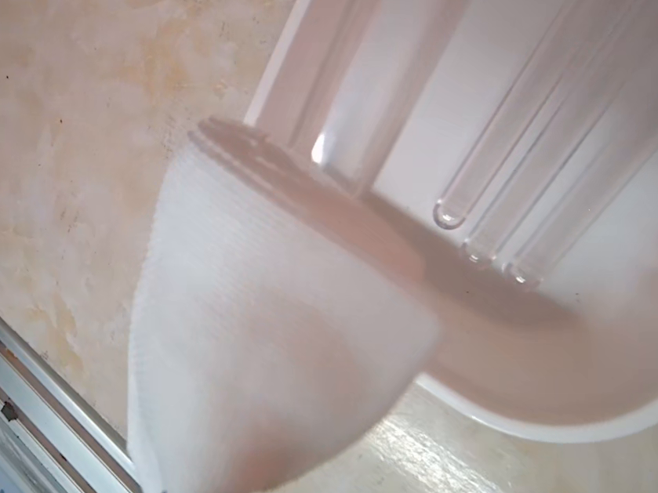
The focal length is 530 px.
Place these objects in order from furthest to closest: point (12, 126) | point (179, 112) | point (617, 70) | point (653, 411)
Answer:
1. point (12, 126)
2. point (179, 112)
3. point (617, 70)
4. point (653, 411)

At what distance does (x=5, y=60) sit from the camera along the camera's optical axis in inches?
12.01

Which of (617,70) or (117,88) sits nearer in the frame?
(617,70)

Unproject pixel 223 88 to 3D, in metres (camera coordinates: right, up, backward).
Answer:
(-0.057, 0.079, -0.274)

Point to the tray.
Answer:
[657,409]

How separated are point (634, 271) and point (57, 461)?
340 millimetres

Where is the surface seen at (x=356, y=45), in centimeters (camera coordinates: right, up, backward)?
(1.0, 8.9, -25.6)

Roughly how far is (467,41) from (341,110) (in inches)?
2.28

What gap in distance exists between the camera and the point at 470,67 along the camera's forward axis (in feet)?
0.812

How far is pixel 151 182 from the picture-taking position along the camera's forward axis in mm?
292

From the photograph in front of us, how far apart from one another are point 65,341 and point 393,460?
209mm

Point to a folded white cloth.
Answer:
(265, 320)

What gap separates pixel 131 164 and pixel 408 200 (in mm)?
155

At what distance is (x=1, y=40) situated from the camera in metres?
0.304

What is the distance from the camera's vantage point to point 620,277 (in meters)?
0.247

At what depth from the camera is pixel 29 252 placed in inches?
12.58

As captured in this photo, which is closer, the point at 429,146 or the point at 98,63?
the point at 429,146

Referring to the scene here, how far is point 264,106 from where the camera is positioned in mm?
205

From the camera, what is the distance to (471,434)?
27.1cm
